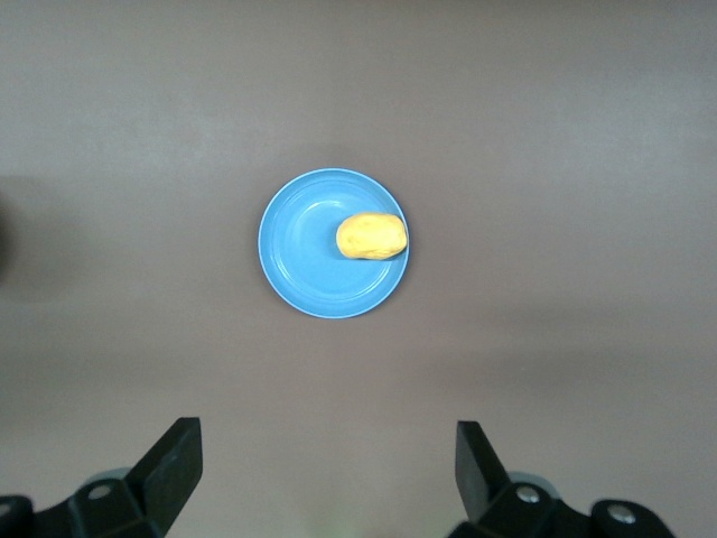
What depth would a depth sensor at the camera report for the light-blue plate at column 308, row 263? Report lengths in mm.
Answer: approx. 594 mm
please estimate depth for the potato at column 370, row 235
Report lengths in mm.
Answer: approx. 549 mm
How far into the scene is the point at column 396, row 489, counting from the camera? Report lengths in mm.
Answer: approx. 652 mm
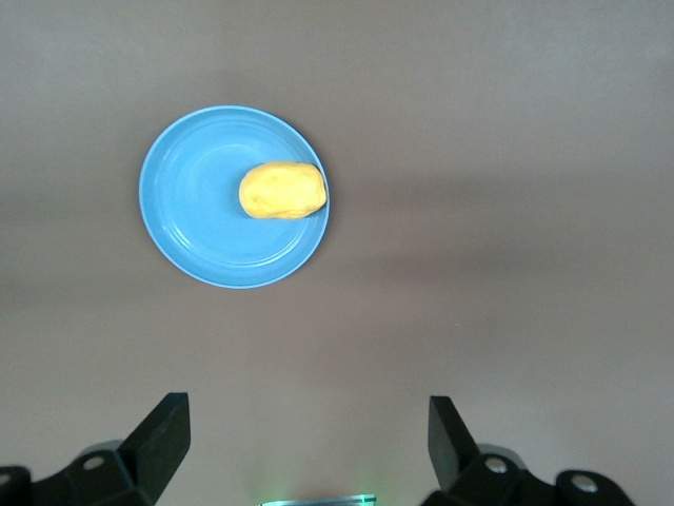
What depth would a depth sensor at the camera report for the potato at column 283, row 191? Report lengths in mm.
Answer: approx. 413 mm
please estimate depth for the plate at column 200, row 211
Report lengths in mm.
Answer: approx. 451 mm
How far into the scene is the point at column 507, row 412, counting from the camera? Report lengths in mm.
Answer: approx. 600 mm
